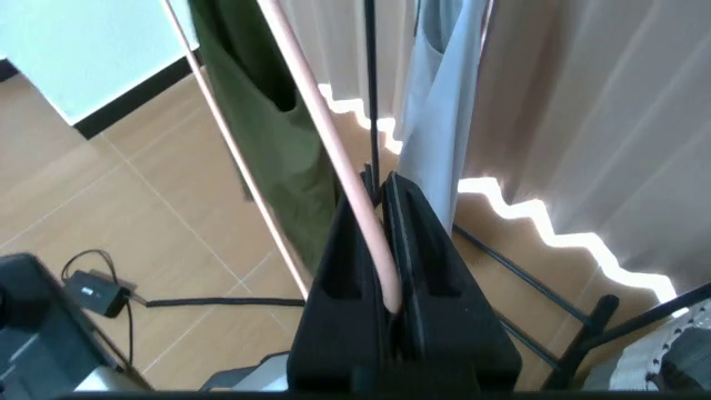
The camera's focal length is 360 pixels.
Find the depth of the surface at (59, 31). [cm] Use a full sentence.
The camera is separated from the surface at (59, 31) by 134.1 centimeters.
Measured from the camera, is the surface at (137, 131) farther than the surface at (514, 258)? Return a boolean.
True
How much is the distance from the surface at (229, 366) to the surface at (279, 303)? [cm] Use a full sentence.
The 3D distance between the surface at (229, 366) and the surface at (279, 303) comes to 21.4 centimeters.
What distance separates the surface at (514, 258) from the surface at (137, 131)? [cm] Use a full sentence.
The distance separating the surface at (514, 258) and the surface at (137, 131) is roughly 151.1 centimeters.
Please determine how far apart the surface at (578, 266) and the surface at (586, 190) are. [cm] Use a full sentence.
Between the surface at (578, 266) and the surface at (586, 190), the distance is 21.9 centimeters.
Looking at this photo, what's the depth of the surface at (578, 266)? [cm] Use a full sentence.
The range from the camera to the surface at (578, 266) is 102.0 centimeters.
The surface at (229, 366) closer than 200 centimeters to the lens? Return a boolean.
True
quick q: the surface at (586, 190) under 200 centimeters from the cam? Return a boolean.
True
